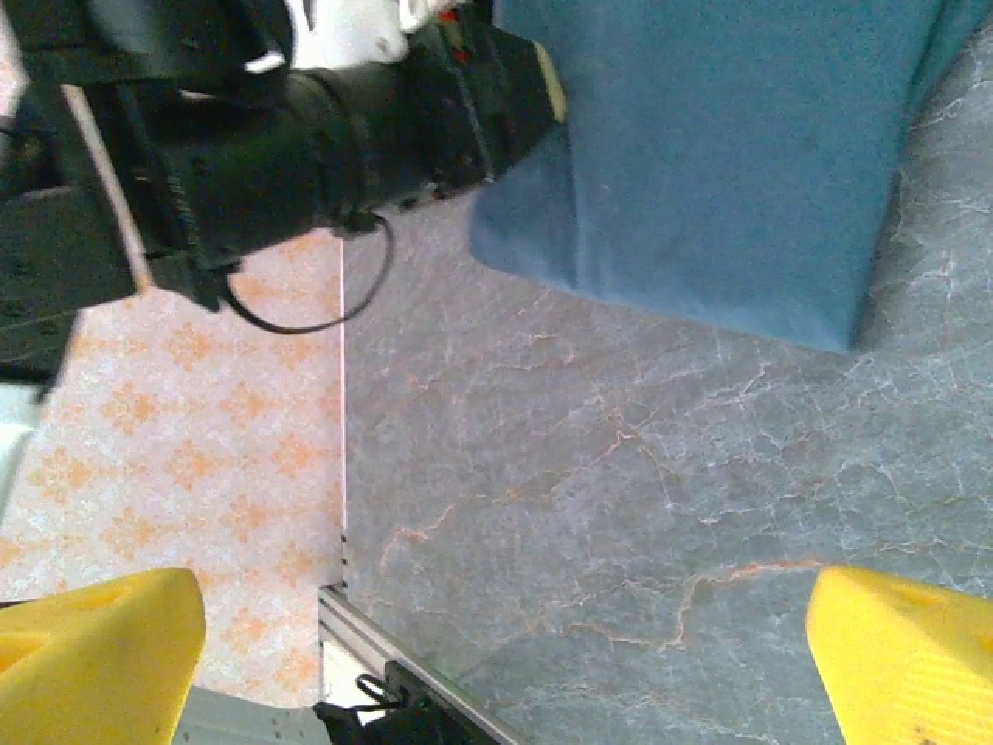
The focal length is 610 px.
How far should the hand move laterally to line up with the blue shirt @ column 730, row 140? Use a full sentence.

Measured left/right from the fingertips, the blue shirt @ column 730, row 140 sits 10.0 cm right.

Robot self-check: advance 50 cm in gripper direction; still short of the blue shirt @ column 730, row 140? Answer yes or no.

no

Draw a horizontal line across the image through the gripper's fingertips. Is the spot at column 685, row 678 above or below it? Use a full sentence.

The spot at column 685, row 678 appears below the gripper's fingertips in the image.

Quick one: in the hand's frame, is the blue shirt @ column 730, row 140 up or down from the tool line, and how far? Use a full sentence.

The up/down offset of the blue shirt @ column 730, row 140 from the tool axis, in the gripper's own frame, is 4.6 cm up.

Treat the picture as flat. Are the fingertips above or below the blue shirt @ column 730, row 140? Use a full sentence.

In the picture, the fingertips are below the blue shirt @ column 730, row 140.

